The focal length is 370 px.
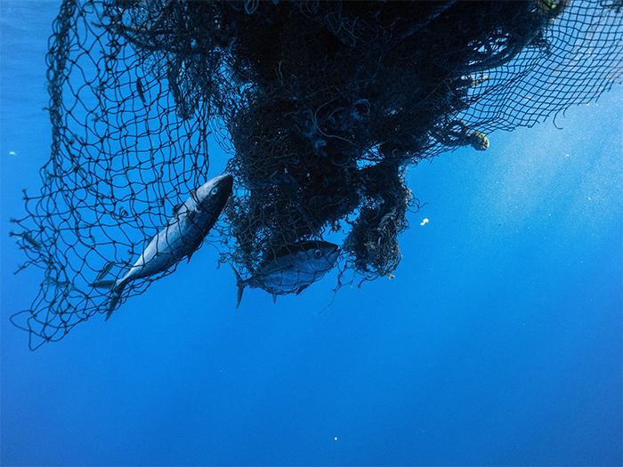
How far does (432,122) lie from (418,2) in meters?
0.96

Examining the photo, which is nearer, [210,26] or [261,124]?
[210,26]

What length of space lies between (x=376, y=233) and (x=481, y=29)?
1593 mm

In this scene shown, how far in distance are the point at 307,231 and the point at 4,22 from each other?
365 inches

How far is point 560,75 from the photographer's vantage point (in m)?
2.83

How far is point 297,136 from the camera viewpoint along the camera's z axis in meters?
2.81

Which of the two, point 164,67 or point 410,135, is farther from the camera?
point 410,135

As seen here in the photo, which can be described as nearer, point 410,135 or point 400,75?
point 400,75

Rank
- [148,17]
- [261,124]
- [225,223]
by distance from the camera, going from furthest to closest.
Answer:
1. [225,223]
2. [261,124]
3. [148,17]

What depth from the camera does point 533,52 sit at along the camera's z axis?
267 centimetres

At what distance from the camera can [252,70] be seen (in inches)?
110

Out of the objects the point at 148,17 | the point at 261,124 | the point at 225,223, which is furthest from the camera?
the point at 225,223

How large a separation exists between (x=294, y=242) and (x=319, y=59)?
136 cm

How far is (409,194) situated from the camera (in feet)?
11.7

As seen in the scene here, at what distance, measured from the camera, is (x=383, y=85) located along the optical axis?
2.60m

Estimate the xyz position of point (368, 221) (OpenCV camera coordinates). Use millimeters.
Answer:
(501, -102, 3305)

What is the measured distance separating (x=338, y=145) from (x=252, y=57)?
0.89 meters

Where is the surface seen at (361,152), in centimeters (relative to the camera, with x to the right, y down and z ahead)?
(40, -64, 297)

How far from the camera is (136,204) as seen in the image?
9.14 m

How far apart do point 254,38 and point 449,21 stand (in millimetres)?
1273

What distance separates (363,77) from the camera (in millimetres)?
2508

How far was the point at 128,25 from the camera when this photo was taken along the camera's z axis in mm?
2572

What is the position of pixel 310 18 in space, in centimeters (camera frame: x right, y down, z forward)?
(-1, -128, 221)
